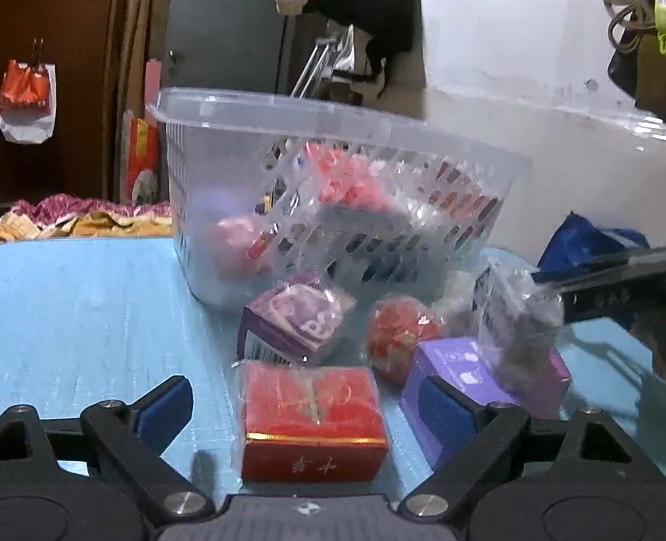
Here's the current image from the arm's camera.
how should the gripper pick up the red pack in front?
Close gently on its two sides so the box isn't crushed and the plastic wrap doesn't slip or tear.
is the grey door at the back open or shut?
It looks shut.
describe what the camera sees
A black gripper faces a few small wrapped packs on a light blue surface, with a clear slotted plastic basket behind them and a second black arm or gripper at the right holding a grey wrapped pack.
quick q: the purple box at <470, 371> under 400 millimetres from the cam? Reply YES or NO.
YES
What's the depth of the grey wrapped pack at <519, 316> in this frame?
153 millimetres
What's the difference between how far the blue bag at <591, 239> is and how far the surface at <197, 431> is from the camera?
529 millimetres
